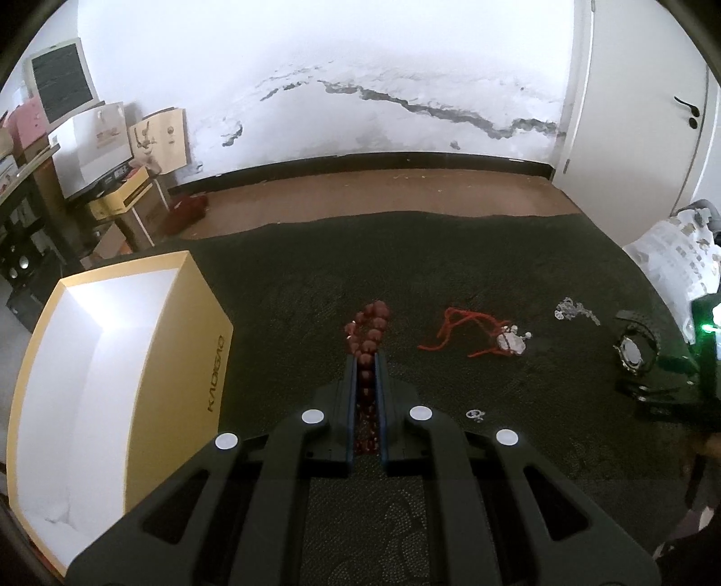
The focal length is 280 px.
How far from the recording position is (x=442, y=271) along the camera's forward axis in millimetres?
317

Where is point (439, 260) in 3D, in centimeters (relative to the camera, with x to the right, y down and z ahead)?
(9.5, -3.9, 32.9)

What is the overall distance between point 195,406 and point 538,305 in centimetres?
36.3

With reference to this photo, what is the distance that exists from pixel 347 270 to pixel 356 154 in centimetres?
129.1

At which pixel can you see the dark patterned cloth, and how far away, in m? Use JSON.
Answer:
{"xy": [450, 271], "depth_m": 0.317}

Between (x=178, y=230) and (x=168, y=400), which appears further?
(x=178, y=230)

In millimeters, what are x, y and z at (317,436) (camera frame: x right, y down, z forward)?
(-13, 43, 74)

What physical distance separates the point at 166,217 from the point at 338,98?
1.088m

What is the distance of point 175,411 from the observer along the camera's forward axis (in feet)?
0.474

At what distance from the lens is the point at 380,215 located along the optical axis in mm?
394

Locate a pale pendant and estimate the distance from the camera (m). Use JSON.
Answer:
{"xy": [512, 342], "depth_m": 0.246}

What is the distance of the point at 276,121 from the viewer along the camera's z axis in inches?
46.69

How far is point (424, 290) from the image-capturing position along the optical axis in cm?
29.9

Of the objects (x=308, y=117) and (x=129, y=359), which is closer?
(x=129, y=359)

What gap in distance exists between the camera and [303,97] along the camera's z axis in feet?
3.647

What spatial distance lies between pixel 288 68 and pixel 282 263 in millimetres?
1256

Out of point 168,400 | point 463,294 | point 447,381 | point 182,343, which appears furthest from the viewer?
point 463,294

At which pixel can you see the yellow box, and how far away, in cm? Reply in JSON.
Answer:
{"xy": [181, 359], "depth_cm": 16.6}

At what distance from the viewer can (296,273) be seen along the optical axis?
1.052 feet

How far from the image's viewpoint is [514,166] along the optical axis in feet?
4.757
